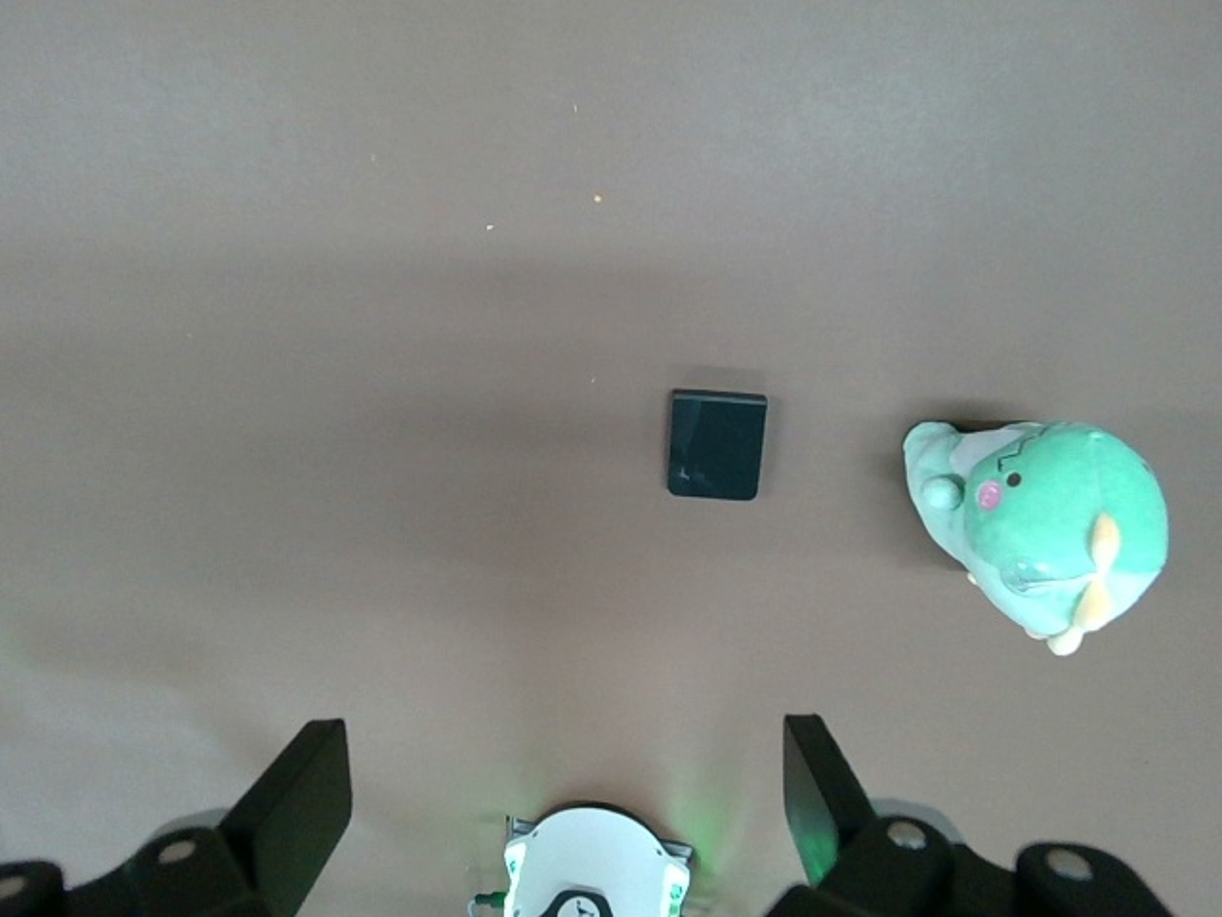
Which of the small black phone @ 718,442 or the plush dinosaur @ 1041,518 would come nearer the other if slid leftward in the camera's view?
The plush dinosaur.
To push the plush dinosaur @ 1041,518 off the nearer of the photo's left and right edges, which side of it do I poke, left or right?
Left.
